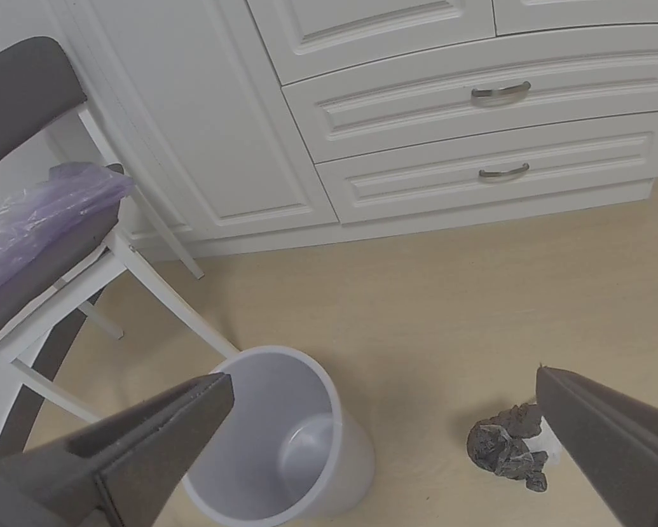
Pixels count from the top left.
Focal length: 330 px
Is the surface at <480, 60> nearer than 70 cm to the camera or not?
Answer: Yes.
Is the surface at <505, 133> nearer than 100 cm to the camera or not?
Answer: Yes.
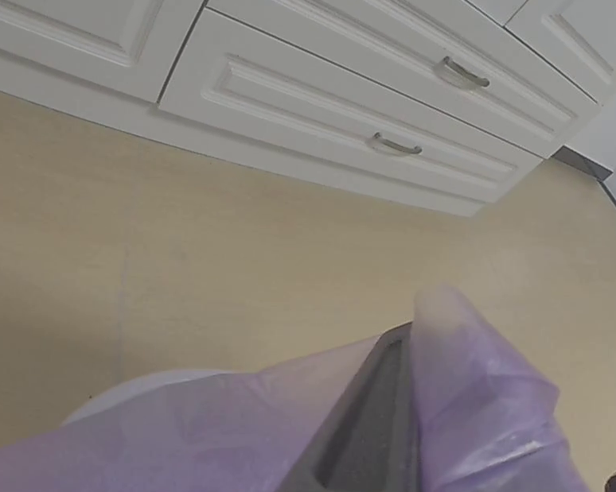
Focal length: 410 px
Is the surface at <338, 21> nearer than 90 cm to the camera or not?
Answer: Yes.
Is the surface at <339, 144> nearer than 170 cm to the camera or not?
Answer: Yes.
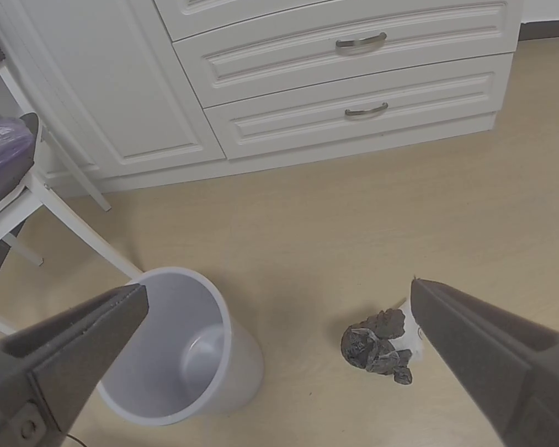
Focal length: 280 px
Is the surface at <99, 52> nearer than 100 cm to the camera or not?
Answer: Yes.
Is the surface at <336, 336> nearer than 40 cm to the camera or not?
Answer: No.
